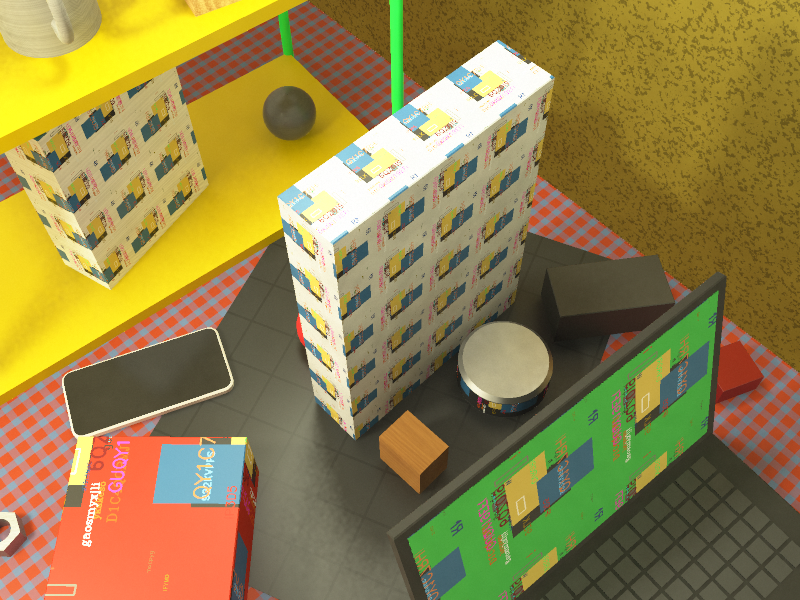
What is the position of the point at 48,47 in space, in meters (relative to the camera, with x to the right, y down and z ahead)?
(-0.257, -0.185, 0.678)

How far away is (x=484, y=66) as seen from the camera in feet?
2.149

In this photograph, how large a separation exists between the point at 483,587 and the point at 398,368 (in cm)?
19.6

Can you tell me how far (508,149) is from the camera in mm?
669

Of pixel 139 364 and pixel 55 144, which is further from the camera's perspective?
pixel 139 364

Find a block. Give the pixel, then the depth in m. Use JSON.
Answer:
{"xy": [413, 451], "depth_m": 0.766}

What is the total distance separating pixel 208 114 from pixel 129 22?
311mm

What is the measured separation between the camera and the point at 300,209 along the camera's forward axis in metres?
0.587

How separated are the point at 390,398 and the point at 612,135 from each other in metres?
0.551

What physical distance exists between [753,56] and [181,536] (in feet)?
2.365

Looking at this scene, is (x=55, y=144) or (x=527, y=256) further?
(x=527, y=256)

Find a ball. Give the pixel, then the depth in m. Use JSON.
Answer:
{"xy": [289, 113], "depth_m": 0.950}

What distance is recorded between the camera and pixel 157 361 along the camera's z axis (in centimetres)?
85.6

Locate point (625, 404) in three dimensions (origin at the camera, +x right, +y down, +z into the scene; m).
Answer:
(0.165, 0.076, 0.677)

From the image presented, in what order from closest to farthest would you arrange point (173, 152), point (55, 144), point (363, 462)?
point (55, 144) → point (363, 462) → point (173, 152)

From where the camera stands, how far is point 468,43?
4.273ft

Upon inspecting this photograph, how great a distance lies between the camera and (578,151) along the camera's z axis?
1.258 metres

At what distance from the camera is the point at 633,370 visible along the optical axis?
0.659 m

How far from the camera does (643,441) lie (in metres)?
0.729
